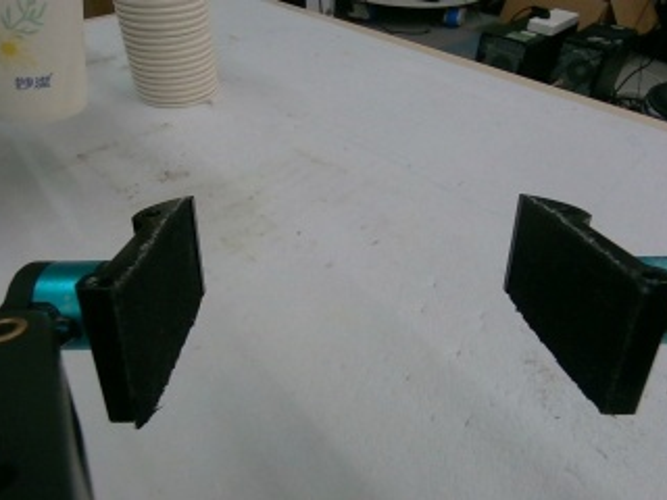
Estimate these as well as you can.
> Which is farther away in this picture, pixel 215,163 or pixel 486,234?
pixel 215,163
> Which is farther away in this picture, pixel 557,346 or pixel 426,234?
pixel 426,234
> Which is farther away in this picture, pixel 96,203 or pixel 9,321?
pixel 96,203
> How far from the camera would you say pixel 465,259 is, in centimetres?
The camera is 25.1 cm from pixel 465,259.
